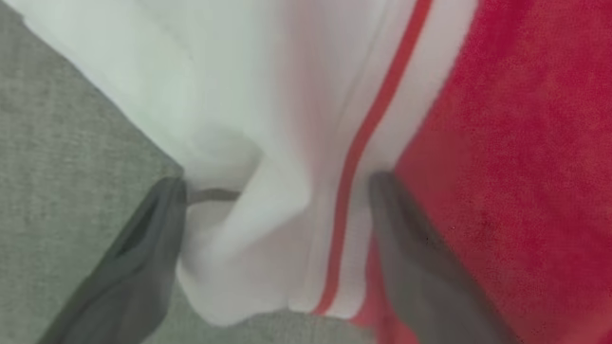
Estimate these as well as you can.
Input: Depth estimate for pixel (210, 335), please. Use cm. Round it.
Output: 11
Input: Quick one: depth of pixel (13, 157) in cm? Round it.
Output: 10
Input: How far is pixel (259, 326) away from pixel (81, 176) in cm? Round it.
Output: 5
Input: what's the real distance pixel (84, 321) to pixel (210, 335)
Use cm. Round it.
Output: 5
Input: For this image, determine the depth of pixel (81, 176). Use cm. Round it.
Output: 10
